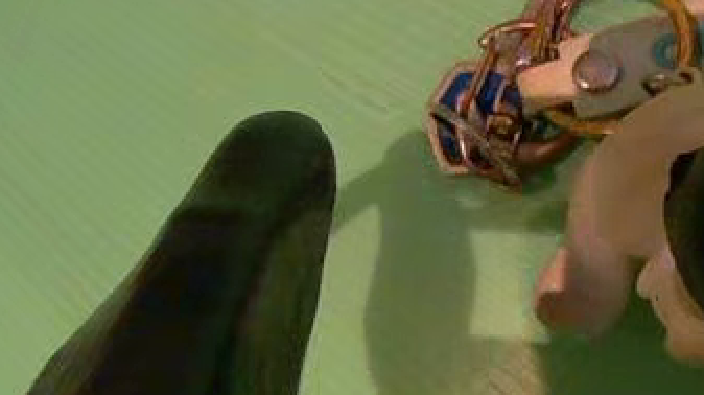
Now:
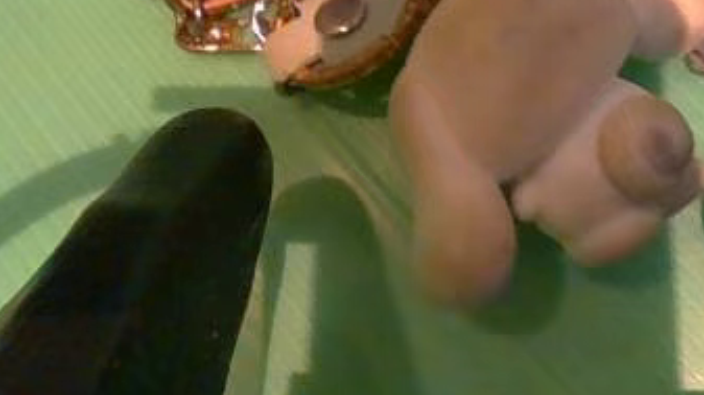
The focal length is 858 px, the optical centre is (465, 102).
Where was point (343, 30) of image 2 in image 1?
moved
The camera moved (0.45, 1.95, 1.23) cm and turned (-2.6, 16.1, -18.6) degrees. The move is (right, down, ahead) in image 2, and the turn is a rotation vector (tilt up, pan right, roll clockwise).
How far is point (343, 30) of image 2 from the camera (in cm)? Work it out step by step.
In image 1: it moved, so can't triangulate
Estimated depth ≈ 11.5 cm
